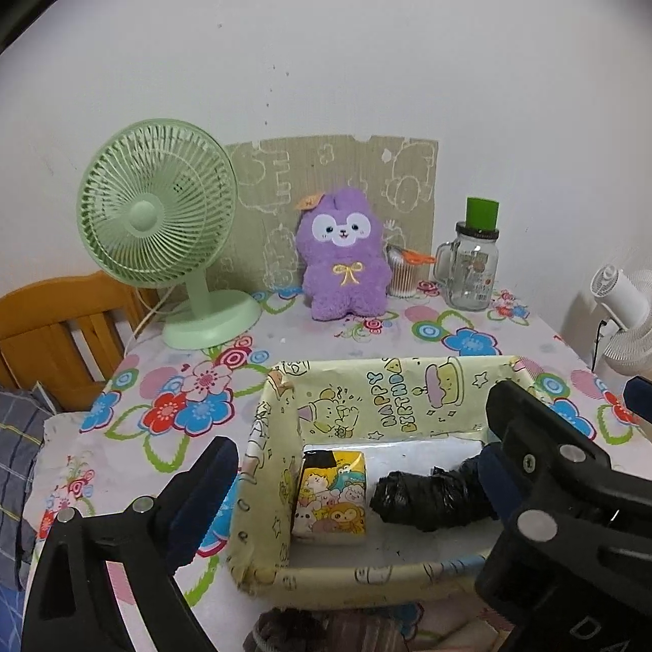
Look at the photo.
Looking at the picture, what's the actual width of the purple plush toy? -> 119 mm.
